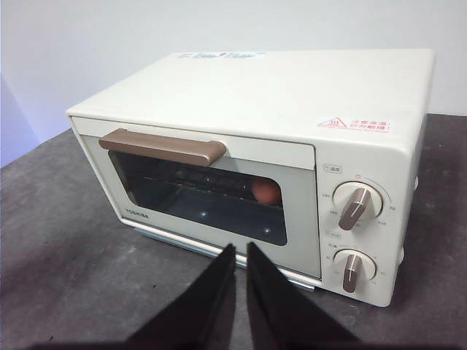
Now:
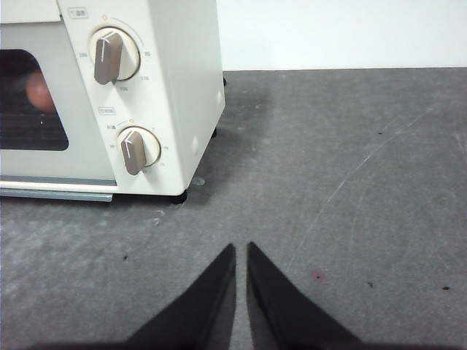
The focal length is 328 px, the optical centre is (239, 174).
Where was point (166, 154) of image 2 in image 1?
[380, 277]
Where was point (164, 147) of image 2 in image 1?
[381, 272]
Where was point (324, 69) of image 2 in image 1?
out of view
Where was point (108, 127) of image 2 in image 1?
[329, 245]
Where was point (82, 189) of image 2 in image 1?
[287, 275]
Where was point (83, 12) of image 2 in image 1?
[338, 169]
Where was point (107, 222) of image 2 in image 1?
hidden
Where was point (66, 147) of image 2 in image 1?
[284, 245]
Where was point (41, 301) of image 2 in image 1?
out of view
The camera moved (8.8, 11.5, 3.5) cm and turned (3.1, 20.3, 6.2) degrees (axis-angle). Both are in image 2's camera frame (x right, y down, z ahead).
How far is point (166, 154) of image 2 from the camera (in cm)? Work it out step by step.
Same point in image 1: (380, 277)
Lens distortion: small
With the camera's turn undone = (380, 277) rotated by (-3.1, -20.3, -6.2) degrees = (268, 278)
Shift in y = 278 - 154 = 124 px
Pixels from centre = 278 - 174 = 104 px
Depth = (focal length × move down - pixels from centre × move ahead) / shift = (328 × 11.5 - 104 × 3.5) / 124 = (3772 - 364) / 124 = 3408 / 124 = 27.5 cm
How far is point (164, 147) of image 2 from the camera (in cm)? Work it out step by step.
Same point in image 1: (381, 272)
Lens distortion: small
With the camera's turn undone = (381, 272) rotated by (-3.1, -20.3, -6.2) degrees = (268, 273)
Shift in y = 273 - 147 = 126 px
Pixels from centre = 273 - 174 = 99 px
Depth = (focal length × move down - pixels from centre × move ahead) / shift = (328 × 11.5 - 99 × 3.5) / 126 = (3772 - 346.5) / 126 = 3425.5 / 126 = 27.2 cm
